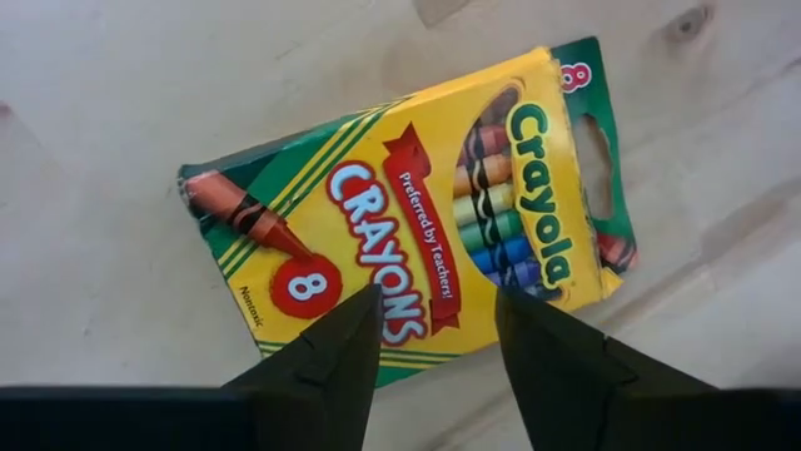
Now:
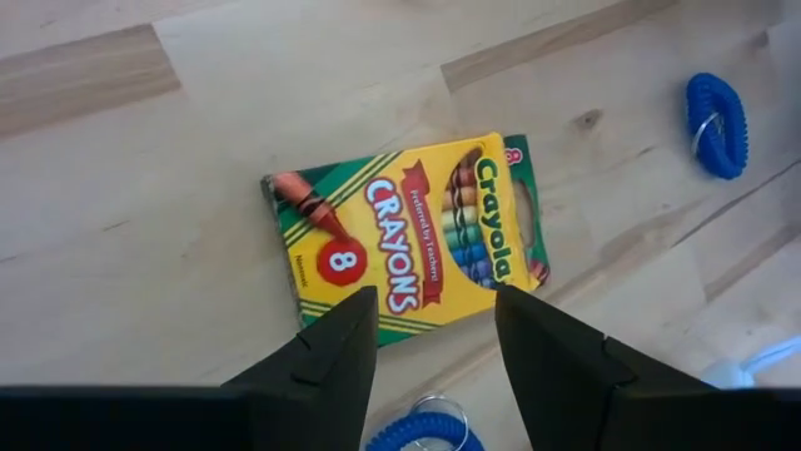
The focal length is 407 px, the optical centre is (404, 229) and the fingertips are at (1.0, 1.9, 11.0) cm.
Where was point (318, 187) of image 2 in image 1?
[254, 190]
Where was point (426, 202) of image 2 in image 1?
[426, 188]
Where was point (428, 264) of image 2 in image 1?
[436, 277]
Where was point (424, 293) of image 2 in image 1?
[433, 315]
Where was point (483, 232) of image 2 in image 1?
[524, 221]
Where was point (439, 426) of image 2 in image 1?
out of view
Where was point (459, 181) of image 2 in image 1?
[481, 147]
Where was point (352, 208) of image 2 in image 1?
[310, 213]
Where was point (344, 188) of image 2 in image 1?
[294, 186]
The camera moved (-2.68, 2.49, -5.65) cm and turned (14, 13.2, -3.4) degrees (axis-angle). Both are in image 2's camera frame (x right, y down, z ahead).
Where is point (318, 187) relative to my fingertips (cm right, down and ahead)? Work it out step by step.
In image 1: (254, 190)
Lens distortion: small
With the camera's turn undone = (254, 190) rotated by (-14, -13.2, 3.4) degrees = (134, 279)
Disparity in x = 134 − 318 = -184 px
Pixels from centre = 134 − 404 = -270 px
Depth = (focal length × move right − pixels from centre × move ahead) ÷ disparity = (407 × (-2.68) − (-270) × (-5.65)) ÷ (-184) = (-1090.76 − 1525.5) ÷ (-184) = -2616.26 ÷ (-184) = 14.2 cm
Right of the camera = (x − centre x) × depth ÷ focal length = (318 − 404) × 14.2 ÷ 407 = -3.0 cm
Down from the camera = (y − centre y) × depth ÷ focal length = (187 − 229) × 14.2 ÷ 407 = -1.5 cm
Offset = (right, down, depth) − fingertips = (-3.0, -1.5, 14.2) − (1.0, 1.9, 11.0) = (-4.0, -3.4, 3.2) cm
Between the fingers? no
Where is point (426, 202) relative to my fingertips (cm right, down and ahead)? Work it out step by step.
In image 1: (426, 188)
Lens distortion: small
With the camera's turn undone = (426, 188) rotated by (-14, -13.2, 3.4) degrees = (330, 287)
Disparity in x = 330 − 426 = -96 px
Pixels from centre = 330 − 404 = -74 px
Depth = (focal length × move right − pixels from centre × move ahead) ÷ disparity = (407 × (-2.68) − (-74) × (-5.65)) ÷ (-96) = (-1090.76 − 418.1) ÷ (-96) = -1508.86 ÷ (-96) = 15.7 cm
Right of the camera = (x − centre x) × depth ÷ focal length = (426 − 404) × 15.7 ÷ 407 = 0.8 cm
Down from the camera = (y − centre y) × depth ÷ focal length = (202 − 229) × 15.7 ÷ 407 = -1.0 cm
Offset = (right, down, depth) − fingertips = (0.8, -1.0, 15.7) − (1.0, 1.9, 11.0) = (-0.2, -2.9, 4.7) cm
Between the fingers? no
